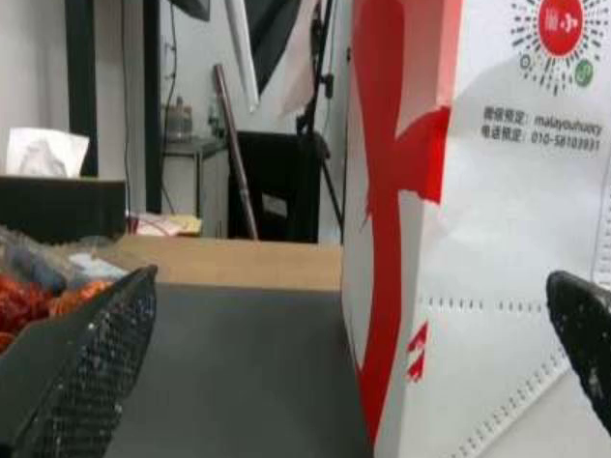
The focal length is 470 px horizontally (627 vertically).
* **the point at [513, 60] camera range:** 7.7 inches
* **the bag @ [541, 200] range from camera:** 7.9 inches
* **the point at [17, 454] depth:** 2.7 inches
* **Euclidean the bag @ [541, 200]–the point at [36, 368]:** 7.6 inches
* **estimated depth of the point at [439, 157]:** 7.8 inches
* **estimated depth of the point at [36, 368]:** 3.2 inches
